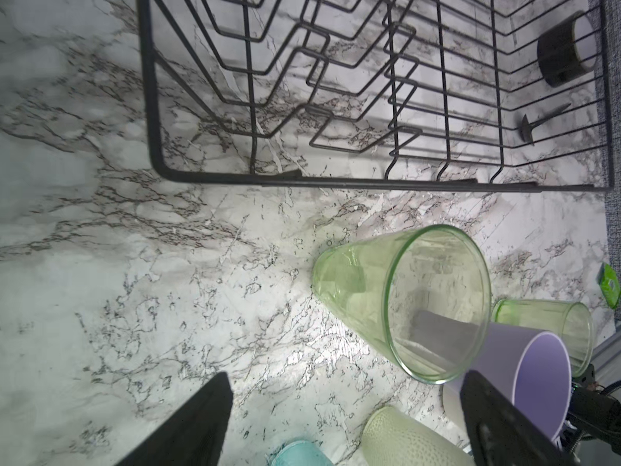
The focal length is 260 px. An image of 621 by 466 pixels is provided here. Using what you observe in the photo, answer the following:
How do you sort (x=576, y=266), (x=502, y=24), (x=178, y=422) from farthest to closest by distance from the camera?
(x=576, y=266)
(x=502, y=24)
(x=178, y=422)

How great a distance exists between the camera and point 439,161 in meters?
0.318

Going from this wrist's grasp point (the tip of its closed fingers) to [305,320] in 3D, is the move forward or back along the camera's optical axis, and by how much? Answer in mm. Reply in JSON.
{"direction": "forward", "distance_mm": 158}

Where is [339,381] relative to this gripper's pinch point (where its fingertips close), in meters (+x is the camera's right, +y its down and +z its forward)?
(0.019, 0.090, 0.169)

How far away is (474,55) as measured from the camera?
0.344 meters

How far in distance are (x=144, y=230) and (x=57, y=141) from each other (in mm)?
73

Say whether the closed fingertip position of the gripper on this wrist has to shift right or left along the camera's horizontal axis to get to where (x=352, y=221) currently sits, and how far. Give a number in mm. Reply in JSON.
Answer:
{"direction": "right", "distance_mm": 35}

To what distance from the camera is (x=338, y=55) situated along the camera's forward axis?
10.58 inches

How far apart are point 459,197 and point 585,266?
37.0 cm

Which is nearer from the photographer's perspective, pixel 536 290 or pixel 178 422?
pixel 178 422

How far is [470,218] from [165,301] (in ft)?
1.180

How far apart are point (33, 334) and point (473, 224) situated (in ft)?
1.432

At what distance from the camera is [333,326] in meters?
0.262

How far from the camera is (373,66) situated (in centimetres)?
28.4

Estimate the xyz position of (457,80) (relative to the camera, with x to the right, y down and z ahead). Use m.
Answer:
(0.199, -0.191, 0.331)

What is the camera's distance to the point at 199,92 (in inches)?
8.91

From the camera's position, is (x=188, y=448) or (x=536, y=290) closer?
(x=188, y=448)

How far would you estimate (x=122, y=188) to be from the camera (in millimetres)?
208

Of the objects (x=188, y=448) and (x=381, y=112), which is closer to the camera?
(x=188, y=448)

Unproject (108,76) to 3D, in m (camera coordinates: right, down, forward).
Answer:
(-0.143, -0.105, 0.207)

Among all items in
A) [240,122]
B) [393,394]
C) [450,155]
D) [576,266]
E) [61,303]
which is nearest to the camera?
[61,303]

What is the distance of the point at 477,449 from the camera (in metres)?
0.073

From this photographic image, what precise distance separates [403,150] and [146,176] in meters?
0.253

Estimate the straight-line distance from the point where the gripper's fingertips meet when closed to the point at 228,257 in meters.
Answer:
0.162

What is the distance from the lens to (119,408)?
0.202m

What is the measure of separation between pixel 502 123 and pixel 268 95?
1.148 feet

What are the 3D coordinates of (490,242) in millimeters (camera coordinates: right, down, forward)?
(261, 13, 349)
